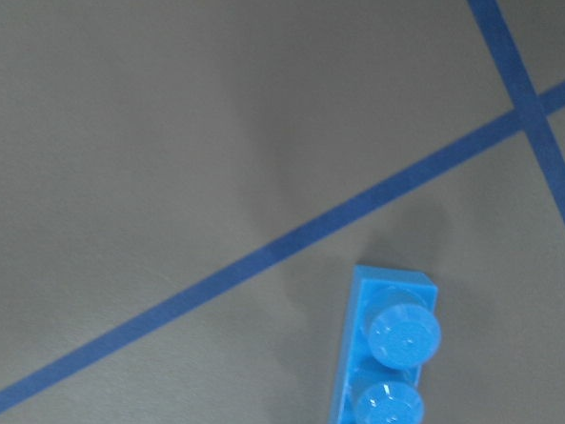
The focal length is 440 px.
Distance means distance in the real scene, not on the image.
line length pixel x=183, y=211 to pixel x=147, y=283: 4 cm
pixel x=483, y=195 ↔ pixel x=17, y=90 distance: 20 cm
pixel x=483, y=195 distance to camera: 19 cm
